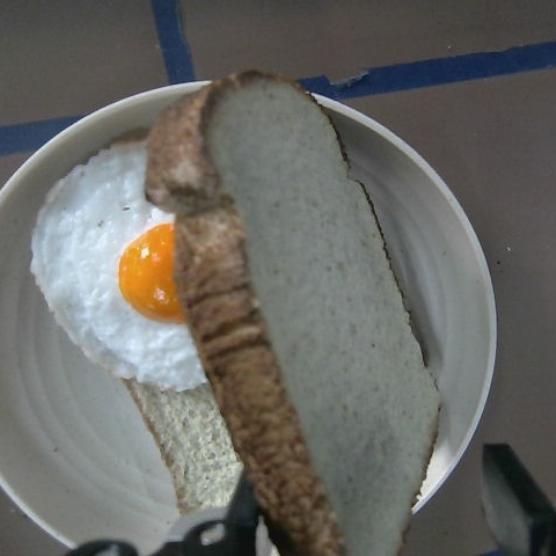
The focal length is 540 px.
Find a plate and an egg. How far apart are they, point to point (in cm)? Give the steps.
Plate: pixel (59, 433), depth ~ 21.0 cm
Egg: pixel (102, 242), depth ~ 18.2 cm
Offset across the image ~ 7.9 cm
Depth offset = 21.0 - 18.2 = 2.8 cm
Straight-line distance = sqrt(offset across the image**2 + depth offset**2) = sqrt(7.9**2 + 2.8**2) = 8.4 cm
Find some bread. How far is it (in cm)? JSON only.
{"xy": [324, 388], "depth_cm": 12.3}
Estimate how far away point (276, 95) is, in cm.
13.6
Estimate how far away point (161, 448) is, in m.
0.215
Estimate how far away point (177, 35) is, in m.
0.195
